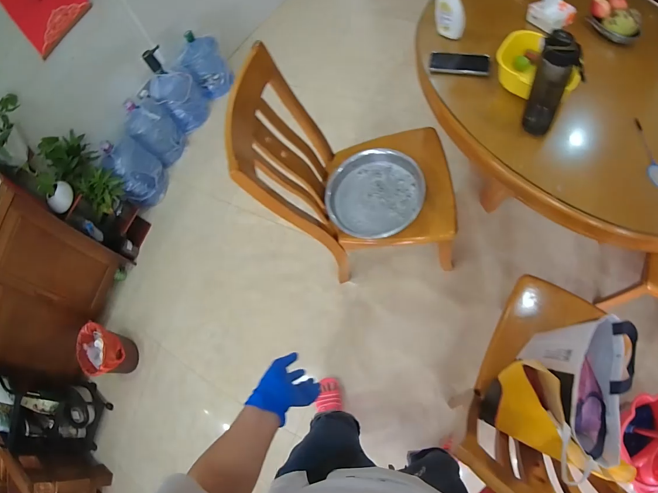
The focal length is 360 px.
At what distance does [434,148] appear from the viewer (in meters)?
1.109

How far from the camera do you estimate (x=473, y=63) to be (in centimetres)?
90.9

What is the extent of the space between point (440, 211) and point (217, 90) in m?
1.694

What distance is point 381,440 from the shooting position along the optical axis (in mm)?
1241

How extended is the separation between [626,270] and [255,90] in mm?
1765

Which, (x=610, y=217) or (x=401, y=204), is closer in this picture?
(x=610, y=217)

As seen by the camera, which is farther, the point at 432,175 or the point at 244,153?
the point at 432,175

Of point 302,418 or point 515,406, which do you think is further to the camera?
point 302,418

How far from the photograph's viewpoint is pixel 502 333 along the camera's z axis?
89.2cm

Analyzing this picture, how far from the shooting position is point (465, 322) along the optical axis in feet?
4.255

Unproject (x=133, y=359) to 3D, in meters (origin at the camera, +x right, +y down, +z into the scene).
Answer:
(-1.063, 0.603, 1.655)

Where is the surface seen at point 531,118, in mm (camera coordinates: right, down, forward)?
(444, -286, 673)

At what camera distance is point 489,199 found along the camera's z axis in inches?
56.80

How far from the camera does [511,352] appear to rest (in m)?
0.868

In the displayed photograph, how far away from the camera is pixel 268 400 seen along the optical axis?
52.1cm

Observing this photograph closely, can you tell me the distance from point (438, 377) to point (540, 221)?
0.782m

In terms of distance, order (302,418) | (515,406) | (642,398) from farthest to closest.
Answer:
(302,418), (642,398), (515,406)

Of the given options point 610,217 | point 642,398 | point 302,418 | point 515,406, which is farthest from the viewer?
point 302,418

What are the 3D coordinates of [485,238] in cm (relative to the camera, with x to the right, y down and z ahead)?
(64.8, -3.1, 139.9)

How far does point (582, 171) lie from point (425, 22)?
0.648m

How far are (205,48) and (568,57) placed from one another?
203.4 centimetres

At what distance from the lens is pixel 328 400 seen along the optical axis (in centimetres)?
131.9

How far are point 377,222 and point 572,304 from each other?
622 mm
